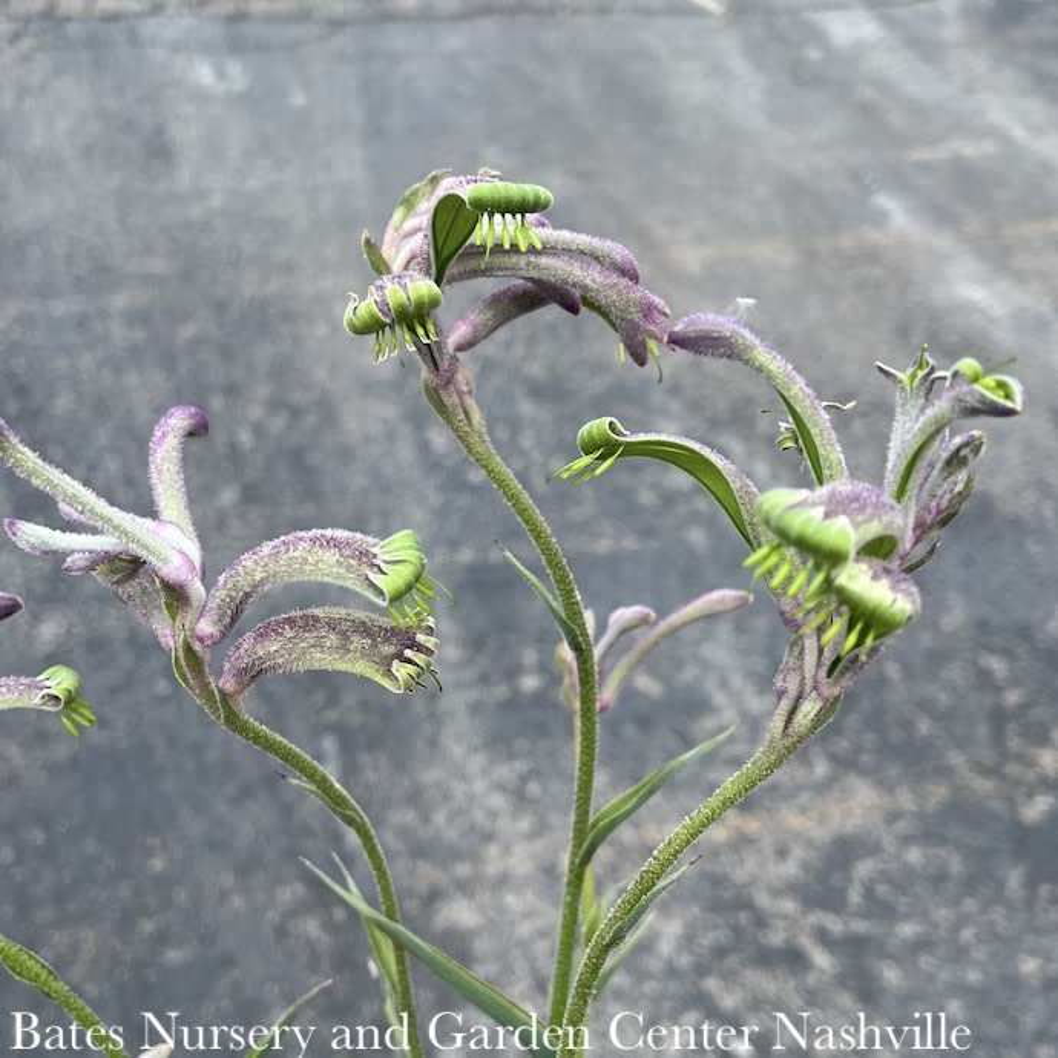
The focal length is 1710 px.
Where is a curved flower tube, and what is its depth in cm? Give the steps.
Pixel: (331, 649)
Edge pixels: (229, 652), (436, 646)
Size in the image = sqrt((436 - 229)**2 + (652 - 646)**2) = 207 px
Actual size ~ 3.7 cm
Distance from the camera = focal length * actual size / size in the image = 1710 * 3.7 / 207 = 30.6 cm
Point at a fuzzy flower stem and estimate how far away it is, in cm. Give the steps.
Pixel: (584, 655)
Edge pixels: (460, 365), (557, 1018)
Size in the image = sqrt((557 - 460)**2 + (1018 - 365)**2) = 660 px
Actual size ~ 12.4 cm
Distance from the camera = focal length * actual size / size in the image = 1710 * 12.4 / 660 = 32.1 cm
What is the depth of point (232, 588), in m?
0.305
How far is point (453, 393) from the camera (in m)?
0.321
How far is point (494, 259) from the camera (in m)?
0.311
